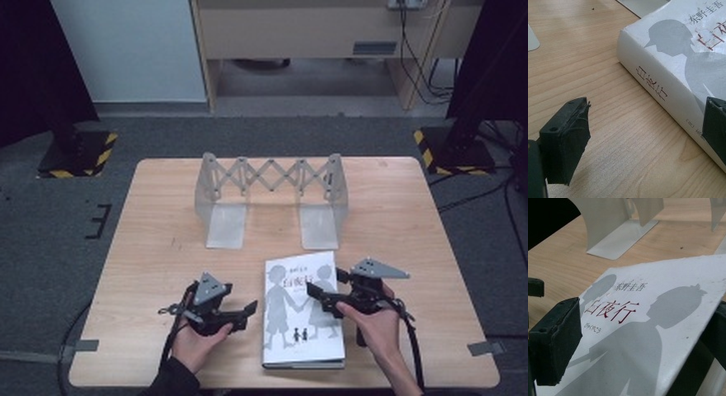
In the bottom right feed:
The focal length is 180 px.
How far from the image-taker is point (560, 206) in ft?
2.703

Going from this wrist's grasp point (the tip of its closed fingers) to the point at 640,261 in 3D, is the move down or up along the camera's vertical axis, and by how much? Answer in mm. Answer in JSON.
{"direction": "up", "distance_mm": 63}

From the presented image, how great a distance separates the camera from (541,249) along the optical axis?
0.450 m

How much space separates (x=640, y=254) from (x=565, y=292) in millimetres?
133

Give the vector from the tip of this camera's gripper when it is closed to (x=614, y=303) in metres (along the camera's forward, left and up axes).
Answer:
(0.021, 0.018, 0.004)

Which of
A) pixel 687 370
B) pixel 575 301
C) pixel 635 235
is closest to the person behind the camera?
pixel 575 301

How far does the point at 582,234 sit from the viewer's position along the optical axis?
16.98 inches

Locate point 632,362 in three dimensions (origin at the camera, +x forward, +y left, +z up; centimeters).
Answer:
(7.5, -0.2, -2.8)

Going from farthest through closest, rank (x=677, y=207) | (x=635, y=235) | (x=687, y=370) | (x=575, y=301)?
(x=677, y=207)
(x=635, y=235)
(x=687, y=370)
(x=575, y=301)

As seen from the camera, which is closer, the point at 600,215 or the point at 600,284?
the point at 600,284

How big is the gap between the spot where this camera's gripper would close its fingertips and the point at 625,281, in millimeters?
51

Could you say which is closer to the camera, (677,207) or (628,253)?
(628,253)

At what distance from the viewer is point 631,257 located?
28.9cm

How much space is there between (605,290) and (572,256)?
229 millimetres

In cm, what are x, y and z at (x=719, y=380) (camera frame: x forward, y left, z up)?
(13.2, -6.8, -6.2)

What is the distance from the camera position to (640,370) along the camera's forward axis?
2.81 inches

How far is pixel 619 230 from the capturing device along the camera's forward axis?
1.223 ft

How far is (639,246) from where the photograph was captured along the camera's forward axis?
305 millimetres

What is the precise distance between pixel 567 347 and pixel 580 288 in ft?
0.691

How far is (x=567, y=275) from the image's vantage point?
1.038 ft

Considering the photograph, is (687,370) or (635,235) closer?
(687,370)

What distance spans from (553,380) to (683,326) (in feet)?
0.178

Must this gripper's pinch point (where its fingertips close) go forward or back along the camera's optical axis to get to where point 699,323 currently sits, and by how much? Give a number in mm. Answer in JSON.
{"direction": "back", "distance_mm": 40}

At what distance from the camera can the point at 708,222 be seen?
28.9cm

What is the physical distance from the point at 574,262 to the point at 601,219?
101 millimetres

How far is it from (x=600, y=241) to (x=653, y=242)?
119 millimetres

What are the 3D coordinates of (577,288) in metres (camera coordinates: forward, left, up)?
(0.277, 0.076, 0.013)
